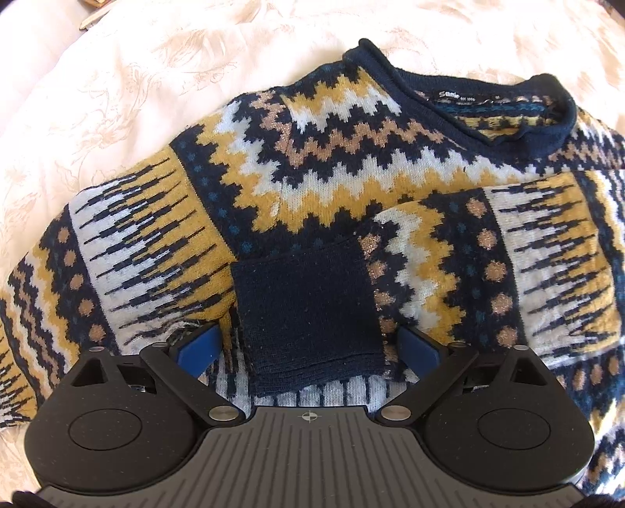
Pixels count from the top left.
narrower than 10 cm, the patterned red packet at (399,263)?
I can't answer that: there isn't a patterned red packet in the photo.
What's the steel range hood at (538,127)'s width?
I can't tell, because I don't see any steel range hood.
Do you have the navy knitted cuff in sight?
yes
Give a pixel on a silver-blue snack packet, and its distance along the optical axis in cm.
I can't answer that: there isn't a silver-blue snack packet in the photo.
